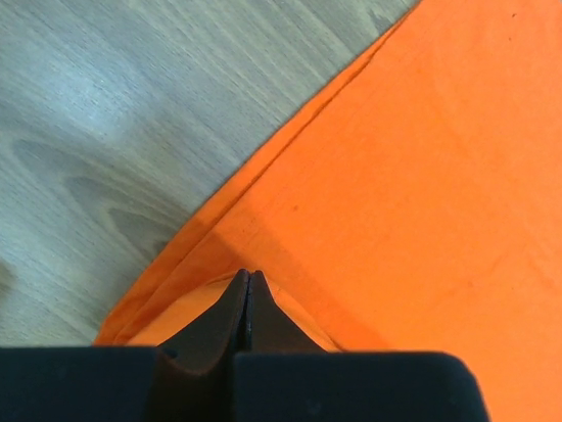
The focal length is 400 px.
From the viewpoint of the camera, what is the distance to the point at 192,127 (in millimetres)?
198

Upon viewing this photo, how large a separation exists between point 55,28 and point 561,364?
0.413 meters

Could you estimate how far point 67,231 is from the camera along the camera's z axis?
0.607 feet

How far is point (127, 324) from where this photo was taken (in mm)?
200

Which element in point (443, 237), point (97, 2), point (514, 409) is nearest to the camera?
point (97, 2)

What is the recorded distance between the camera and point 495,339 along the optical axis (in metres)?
0.293

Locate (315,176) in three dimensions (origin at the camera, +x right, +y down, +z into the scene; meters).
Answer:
(0.019, -0.019, 0.224)

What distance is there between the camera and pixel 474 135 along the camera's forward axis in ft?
0.844

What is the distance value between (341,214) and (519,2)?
6.71 inches

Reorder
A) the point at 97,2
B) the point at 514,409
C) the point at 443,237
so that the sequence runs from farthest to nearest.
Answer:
the point at 514,409 → the point at 443,237 → the point at 97,2

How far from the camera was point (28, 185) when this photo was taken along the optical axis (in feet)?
0.579

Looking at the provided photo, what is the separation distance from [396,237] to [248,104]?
0.396ft

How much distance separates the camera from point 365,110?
0.749ft

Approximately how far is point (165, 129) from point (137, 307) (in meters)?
0.091

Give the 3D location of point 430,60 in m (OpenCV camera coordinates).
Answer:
(0.087, -0.087, 0.238)

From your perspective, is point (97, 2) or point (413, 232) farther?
point (413, 232)

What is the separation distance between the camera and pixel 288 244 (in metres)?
0.225

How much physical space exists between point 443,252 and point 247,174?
143mm

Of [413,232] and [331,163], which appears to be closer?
[331,163]

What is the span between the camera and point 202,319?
0.311 feet

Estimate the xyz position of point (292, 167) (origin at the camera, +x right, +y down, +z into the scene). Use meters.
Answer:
(0.006, -0.024, 0.219)

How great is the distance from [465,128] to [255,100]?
136mm

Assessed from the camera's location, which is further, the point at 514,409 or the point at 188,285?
the point at 514,409
